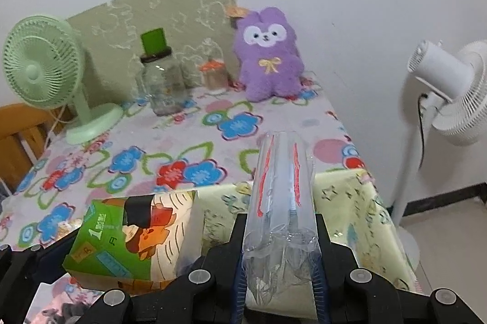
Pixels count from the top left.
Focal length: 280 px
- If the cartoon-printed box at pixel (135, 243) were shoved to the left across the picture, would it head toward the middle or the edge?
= the edge
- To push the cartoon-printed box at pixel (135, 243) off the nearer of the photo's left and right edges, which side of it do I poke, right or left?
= right
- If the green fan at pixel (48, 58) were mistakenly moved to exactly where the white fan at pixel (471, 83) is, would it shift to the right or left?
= right
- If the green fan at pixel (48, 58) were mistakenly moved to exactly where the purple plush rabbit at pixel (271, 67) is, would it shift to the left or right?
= right
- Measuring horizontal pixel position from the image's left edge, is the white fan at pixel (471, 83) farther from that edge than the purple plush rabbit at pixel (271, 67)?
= yes
